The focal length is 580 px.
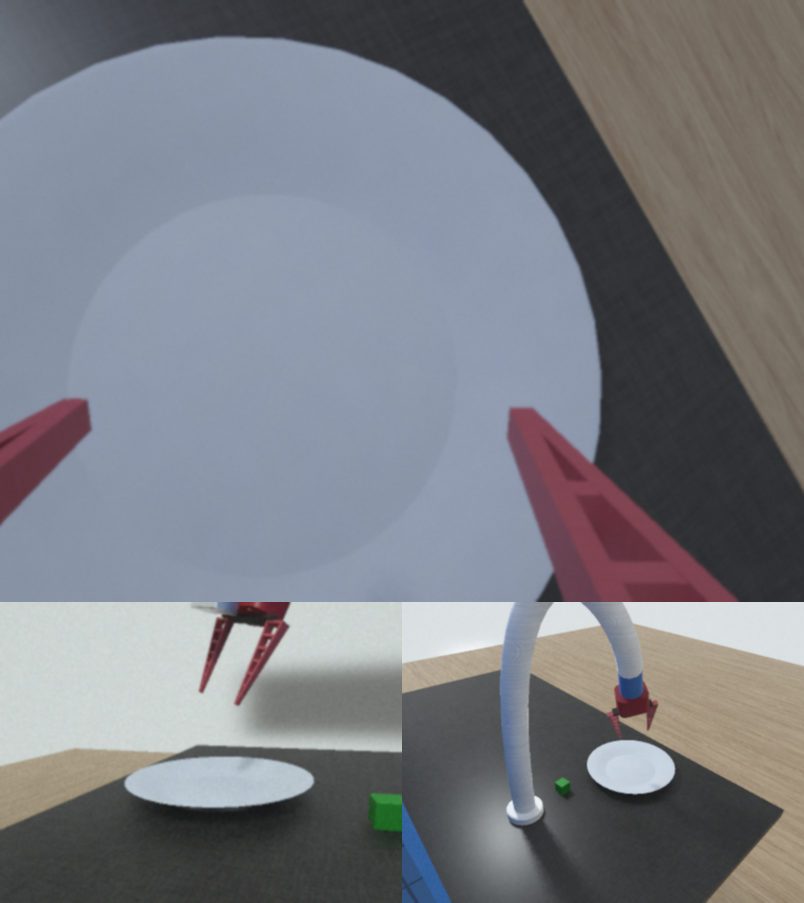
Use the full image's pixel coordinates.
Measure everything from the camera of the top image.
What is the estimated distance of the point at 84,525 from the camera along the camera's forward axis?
20.6cm

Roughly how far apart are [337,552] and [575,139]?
21.3 centimetres

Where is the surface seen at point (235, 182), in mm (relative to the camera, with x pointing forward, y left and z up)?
(232, 67, 48)

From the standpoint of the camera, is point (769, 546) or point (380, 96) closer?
point (380, 96)

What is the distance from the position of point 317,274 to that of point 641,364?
15.8 cm

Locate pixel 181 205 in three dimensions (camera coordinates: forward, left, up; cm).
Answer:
(22.7, 8.7, 3.8)

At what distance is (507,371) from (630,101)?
1.299 metres

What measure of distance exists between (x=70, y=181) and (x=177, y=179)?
3.6 cm

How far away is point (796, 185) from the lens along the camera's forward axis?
56.51 inches

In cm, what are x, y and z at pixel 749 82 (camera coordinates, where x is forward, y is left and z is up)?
(143.3, -85.6, 53.9)

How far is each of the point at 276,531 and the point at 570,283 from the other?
6.08 inches

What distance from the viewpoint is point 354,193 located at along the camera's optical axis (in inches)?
9.55

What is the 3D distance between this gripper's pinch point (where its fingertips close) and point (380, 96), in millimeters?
166

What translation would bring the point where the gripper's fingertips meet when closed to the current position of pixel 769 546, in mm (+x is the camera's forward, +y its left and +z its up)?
(176, -195, -97)

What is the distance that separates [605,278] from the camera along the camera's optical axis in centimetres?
27.4

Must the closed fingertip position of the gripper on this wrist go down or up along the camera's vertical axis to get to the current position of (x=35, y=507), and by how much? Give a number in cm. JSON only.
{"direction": "down", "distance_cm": 5.1}

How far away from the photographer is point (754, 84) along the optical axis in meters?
1.436

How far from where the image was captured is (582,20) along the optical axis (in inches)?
52.64

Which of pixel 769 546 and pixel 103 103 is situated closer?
pixel 103 103

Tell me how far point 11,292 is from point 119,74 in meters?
0.088

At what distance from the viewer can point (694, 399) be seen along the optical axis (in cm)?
27.9

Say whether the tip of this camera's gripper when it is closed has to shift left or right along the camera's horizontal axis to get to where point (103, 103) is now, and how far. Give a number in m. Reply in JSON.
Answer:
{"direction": "left", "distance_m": 0.090}

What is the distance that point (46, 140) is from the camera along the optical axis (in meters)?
0.203

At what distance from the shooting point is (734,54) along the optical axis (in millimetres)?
1431
